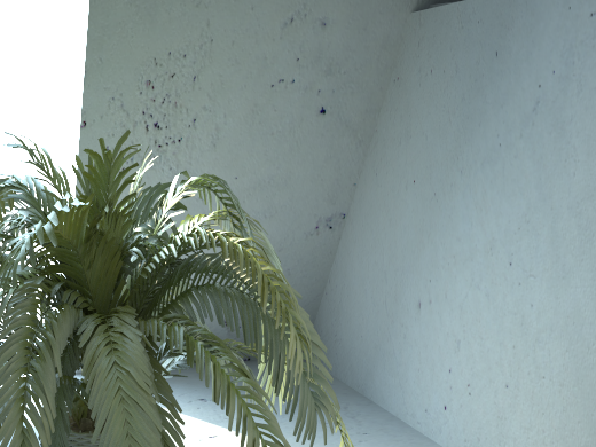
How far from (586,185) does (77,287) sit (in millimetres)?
1102

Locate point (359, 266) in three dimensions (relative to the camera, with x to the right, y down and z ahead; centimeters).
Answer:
(20, 14, 341)

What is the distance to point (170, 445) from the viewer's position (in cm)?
195

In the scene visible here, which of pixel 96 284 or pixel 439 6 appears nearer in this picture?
pixel 96 284

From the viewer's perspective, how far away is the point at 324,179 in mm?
3351

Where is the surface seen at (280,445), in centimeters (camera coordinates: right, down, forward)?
(-3, 41, 187)

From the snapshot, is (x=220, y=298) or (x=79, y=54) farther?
(x=79, y=54)

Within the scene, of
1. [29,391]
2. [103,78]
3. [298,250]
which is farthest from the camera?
[298,250]

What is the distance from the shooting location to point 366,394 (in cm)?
339

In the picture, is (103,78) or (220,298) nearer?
(220,298)

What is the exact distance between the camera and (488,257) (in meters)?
2.61

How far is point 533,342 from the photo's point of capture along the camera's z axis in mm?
2425

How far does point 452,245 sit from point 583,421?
0.69 metres

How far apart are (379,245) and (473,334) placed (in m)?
0.63

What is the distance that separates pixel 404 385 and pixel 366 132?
81 cm

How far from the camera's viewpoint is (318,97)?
123 inches

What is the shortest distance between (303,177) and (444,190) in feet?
2.05

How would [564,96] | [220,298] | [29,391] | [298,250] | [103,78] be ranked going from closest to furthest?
[29,391] → [220,298] → [564,96] → [103,78] → [298,250]

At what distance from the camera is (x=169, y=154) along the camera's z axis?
3.10m

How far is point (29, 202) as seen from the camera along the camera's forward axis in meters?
2.18

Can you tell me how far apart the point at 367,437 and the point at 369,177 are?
0.85m

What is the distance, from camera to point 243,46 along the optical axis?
2.91 metres

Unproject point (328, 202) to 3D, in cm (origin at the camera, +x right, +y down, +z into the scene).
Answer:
(10, -7, 343)
